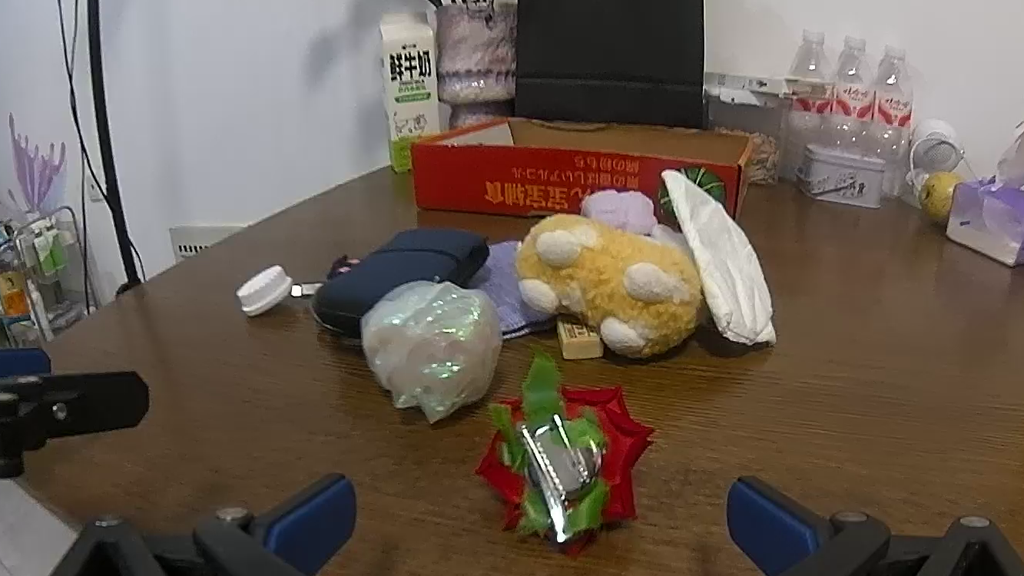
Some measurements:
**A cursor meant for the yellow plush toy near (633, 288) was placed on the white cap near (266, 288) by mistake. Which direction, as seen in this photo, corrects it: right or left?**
right

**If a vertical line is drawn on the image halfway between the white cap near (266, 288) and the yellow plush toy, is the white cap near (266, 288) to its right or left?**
left

